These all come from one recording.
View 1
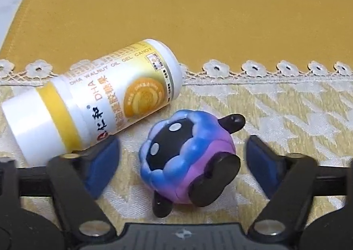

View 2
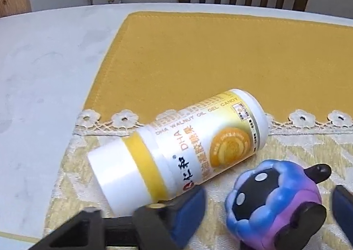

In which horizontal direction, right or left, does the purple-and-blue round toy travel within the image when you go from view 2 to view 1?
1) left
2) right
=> 1)
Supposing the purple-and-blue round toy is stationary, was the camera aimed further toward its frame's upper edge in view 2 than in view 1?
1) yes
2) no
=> 1)
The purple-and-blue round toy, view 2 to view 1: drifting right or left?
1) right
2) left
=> 2)
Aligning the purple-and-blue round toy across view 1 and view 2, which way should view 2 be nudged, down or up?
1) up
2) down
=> 1)
